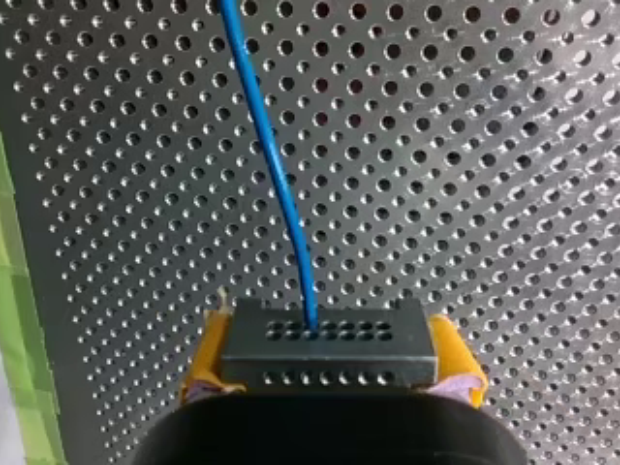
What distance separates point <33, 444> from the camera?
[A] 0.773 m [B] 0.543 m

[B]

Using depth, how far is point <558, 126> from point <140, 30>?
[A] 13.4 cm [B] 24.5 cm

[B]

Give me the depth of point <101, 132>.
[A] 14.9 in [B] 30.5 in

[A]

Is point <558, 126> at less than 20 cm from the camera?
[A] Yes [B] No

[B]

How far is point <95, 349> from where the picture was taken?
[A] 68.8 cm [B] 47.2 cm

[B]

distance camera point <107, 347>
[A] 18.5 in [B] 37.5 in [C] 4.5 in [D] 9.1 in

[A]

